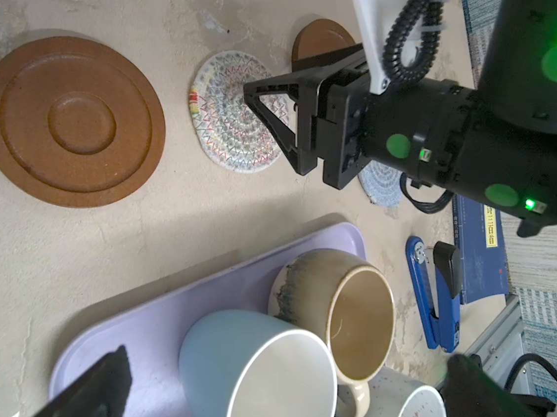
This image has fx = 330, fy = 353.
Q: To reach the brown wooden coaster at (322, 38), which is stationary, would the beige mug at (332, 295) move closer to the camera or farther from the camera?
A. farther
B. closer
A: A
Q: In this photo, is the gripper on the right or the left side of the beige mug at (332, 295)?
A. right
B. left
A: B
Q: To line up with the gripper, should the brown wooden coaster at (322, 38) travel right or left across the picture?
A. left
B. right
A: A
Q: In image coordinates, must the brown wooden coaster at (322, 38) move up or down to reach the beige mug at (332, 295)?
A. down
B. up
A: A
